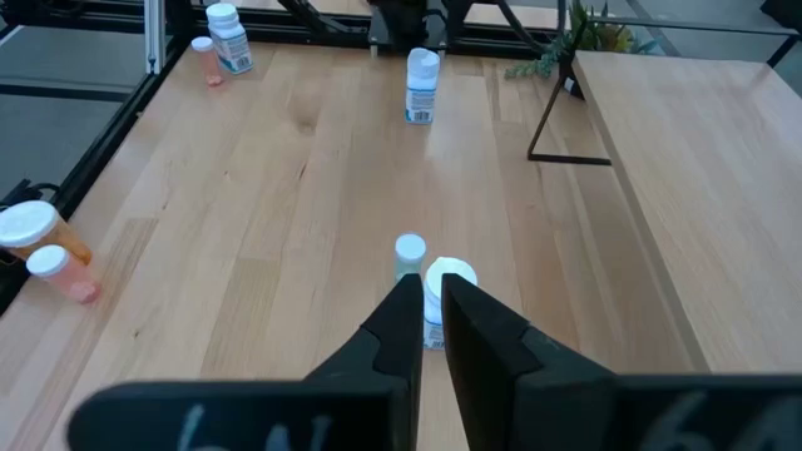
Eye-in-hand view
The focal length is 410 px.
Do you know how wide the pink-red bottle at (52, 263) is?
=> 30 mm.
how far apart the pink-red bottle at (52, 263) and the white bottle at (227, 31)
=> 388 mm.
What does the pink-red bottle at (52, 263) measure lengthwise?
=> 66 mm.
